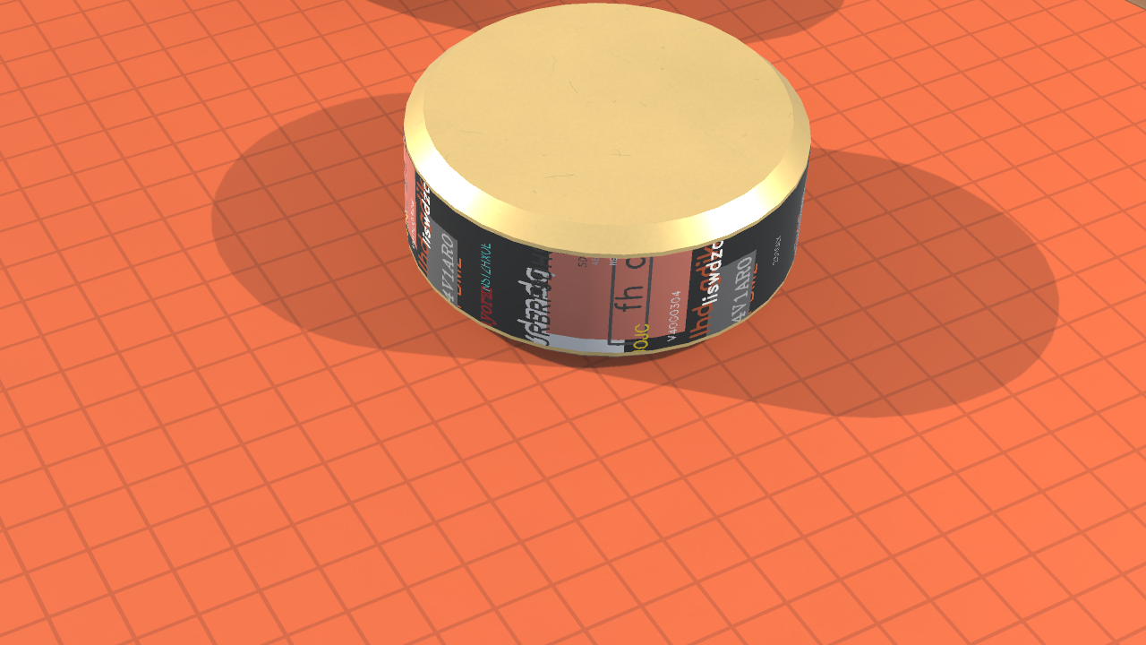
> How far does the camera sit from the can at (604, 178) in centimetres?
42.3 cm
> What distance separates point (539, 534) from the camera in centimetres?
39.9 cm
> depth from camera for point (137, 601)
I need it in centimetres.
38.4 cm
